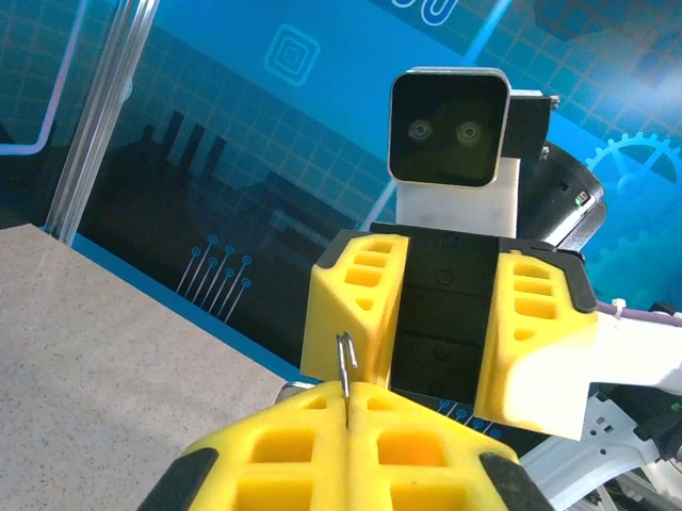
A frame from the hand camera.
**Question:** Give the depth of the spot at x=619, y=160 relative to the camera.
**Answer:** 612 millimeters.

**Question:** How far does the spot at x=660, y=380 lie from the point of view of this shot?
**Answer:** 344 millimeters.

**Question:** Based on this photo, what's the distance between the spot at x=201, y=244 and the spot at x=343, y=316?
**Answer:** 704 millimeters.

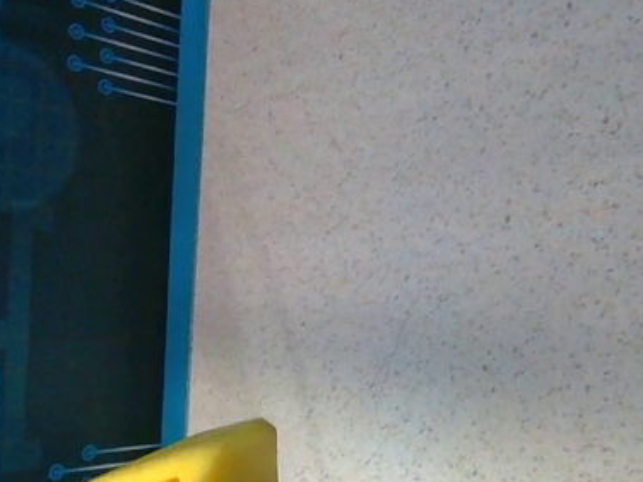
**Question:** Give the depth of the spot at x=366, y=284 relative to the camera.
**Answer:** 569 millimeters.

**Question:** How far does the spot at x=58, y=35 lie from the point of view of this shot?
**Answer:** 748 millimeters.

**Question:** Based on this photo, what's the distance between the spot at x=146, y=223 and the spot at x=182, y=170?
**Answer:** 81 millimeters.

